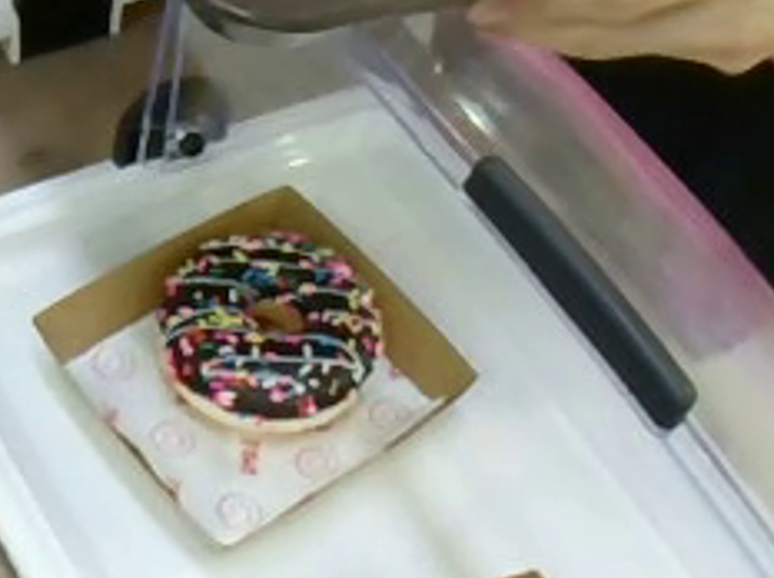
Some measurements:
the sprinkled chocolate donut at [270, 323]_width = 4in
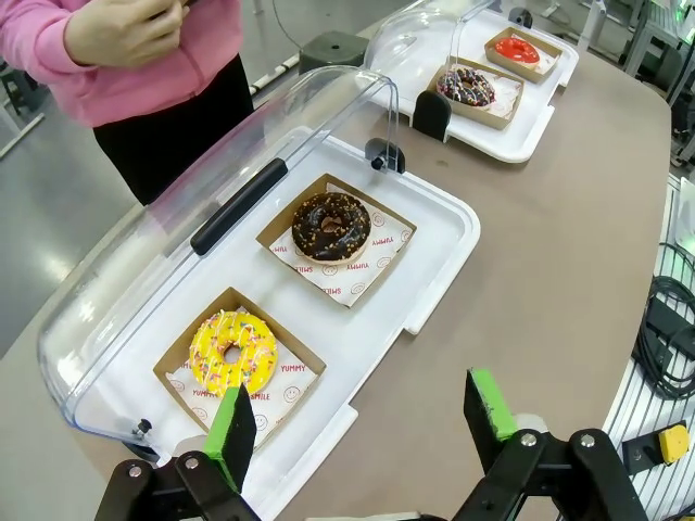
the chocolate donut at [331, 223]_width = 4in
